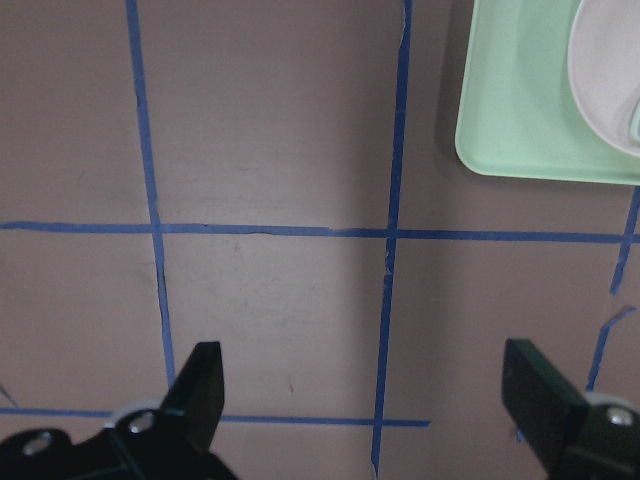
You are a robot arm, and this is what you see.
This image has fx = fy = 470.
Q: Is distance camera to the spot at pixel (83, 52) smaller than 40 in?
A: yes
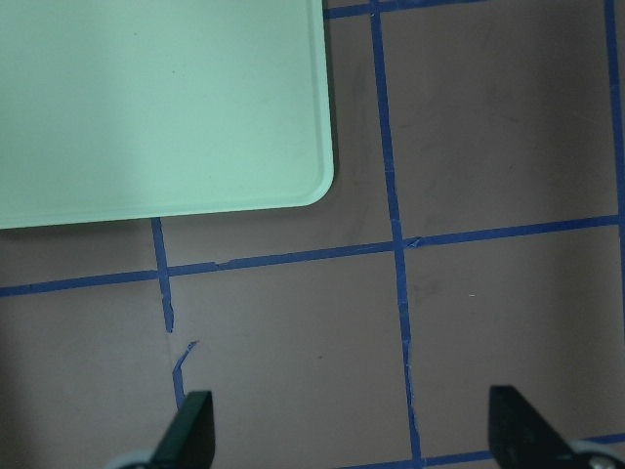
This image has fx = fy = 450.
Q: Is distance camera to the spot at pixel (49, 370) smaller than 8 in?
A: no
